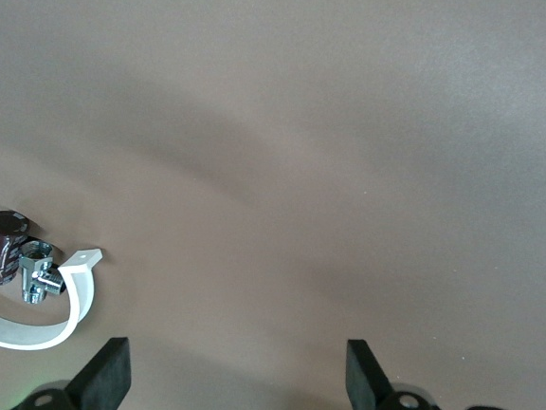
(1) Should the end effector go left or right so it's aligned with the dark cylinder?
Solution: Left.
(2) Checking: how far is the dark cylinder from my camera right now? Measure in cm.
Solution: 28.4 centimeters.
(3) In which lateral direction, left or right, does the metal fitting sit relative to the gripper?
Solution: Left.
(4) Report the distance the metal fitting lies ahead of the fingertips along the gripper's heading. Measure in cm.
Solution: 14.4 centimeters.
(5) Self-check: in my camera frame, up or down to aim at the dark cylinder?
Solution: Up.
